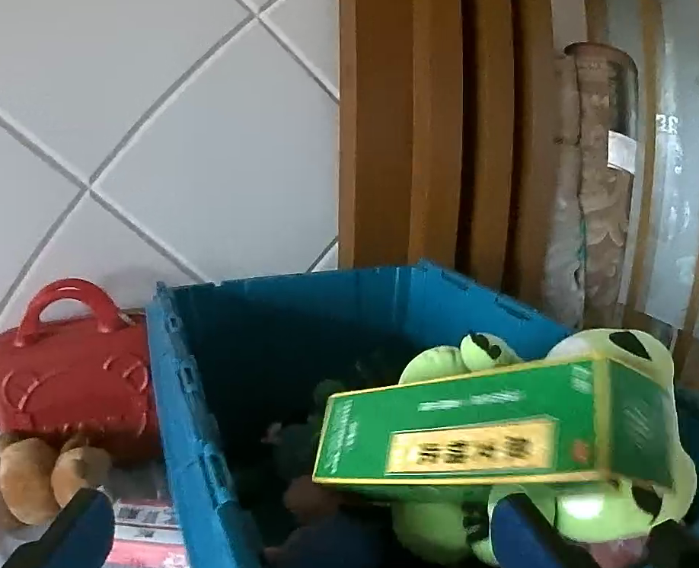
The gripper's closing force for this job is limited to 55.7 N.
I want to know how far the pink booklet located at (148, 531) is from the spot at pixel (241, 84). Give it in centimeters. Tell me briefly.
I get 68.8 centimetres.
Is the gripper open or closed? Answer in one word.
Open
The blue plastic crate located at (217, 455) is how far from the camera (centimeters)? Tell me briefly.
23.3 centimetres from the camera.
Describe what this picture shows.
A green box with a yellow label is in front of light-green plush toys at a blue plastic crate, with a red case to the left and a tiled wall and brown wooden panels behind.
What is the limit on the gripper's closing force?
The closing force is limited to 55.7 N.
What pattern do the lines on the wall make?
The grey lines cross diagonally, forming a diamond-shaped tile pattern.
